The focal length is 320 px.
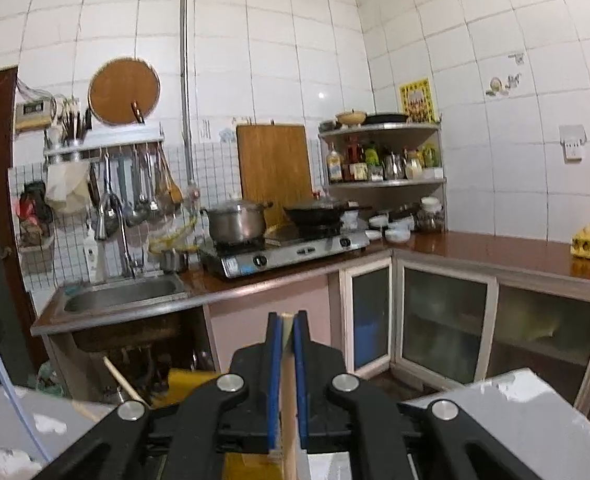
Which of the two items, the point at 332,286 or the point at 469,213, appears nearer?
the point at 332,286

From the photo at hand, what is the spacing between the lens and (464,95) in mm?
1513

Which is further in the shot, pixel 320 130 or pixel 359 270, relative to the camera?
pixel 320 130

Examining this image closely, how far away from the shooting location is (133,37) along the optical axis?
127.1cm

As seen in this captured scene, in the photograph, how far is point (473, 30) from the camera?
132.2 cm

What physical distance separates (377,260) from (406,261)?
0.137 meters

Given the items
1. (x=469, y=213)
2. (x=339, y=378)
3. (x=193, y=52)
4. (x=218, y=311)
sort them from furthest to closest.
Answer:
(x=469, y=213), (x=193, y=52), (x=218, y=311), (x=339, y=378)

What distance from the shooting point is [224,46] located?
1537mm

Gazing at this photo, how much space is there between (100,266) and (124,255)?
0.495 ft

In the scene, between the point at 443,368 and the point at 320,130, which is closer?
the point at 443,368

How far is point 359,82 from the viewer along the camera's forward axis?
2.048m

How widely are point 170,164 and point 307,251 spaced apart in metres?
0.789

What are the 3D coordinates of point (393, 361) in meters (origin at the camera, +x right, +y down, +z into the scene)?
(0.523, 0.635, 1.556)

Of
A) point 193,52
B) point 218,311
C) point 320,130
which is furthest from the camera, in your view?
point 320,130

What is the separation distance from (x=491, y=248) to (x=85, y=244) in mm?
1837

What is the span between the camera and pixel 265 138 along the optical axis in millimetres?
1701

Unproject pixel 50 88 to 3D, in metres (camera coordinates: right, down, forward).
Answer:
(-1.176, -0.730, 1.089)

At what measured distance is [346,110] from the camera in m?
2.005

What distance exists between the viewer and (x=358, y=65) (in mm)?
2032

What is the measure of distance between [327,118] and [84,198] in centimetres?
146.8

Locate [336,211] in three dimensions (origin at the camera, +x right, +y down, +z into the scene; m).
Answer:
(0.189, -0.129, 1.458)

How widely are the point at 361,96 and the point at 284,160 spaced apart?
2.670 feet

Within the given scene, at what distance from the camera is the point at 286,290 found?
1264mm
